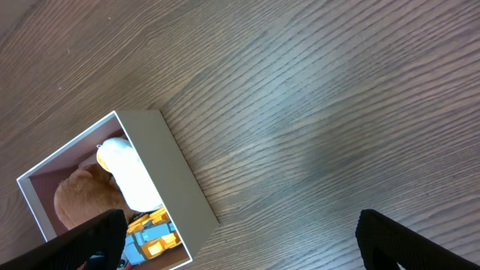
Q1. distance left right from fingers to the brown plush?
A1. Left by 20.4 cm.

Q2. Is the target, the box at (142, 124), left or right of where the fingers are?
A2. Left.

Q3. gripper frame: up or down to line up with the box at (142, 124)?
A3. Down.

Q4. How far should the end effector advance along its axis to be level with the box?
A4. 21.1 cm.

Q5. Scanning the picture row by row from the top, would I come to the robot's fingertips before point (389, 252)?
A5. Yes.

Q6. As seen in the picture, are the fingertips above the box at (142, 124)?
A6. No.

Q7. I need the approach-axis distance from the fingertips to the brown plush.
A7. 19.1 cm.

